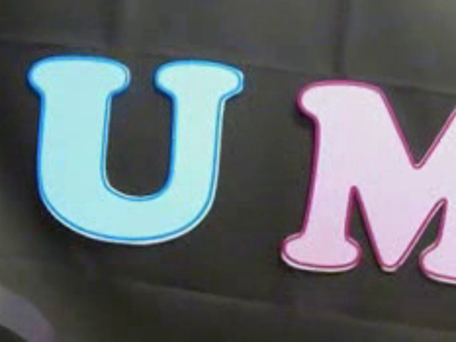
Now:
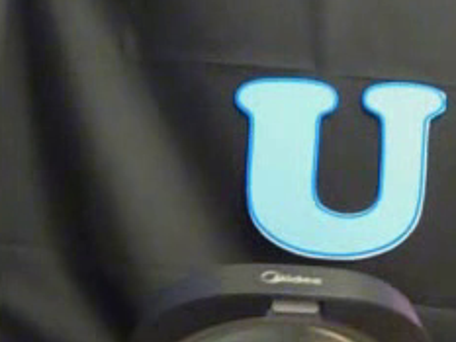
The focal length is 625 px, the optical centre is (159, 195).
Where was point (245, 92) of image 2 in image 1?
[38, 71]
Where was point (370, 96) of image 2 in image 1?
[163, 75]
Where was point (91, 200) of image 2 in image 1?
out of view
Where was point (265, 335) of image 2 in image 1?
out of view
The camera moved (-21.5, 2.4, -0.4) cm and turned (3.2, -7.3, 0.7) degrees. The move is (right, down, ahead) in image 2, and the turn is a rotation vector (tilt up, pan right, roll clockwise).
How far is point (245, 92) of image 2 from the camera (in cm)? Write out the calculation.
In image 1: (38, 71)
Lens distortion: too large to triangulate
Estimated depth ≈ 102.3 cm
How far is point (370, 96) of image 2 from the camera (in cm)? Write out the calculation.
In image 1: (163, 75)
Lens distortion: too large to triangulate
Estimated depth ≈ 95.4 cm
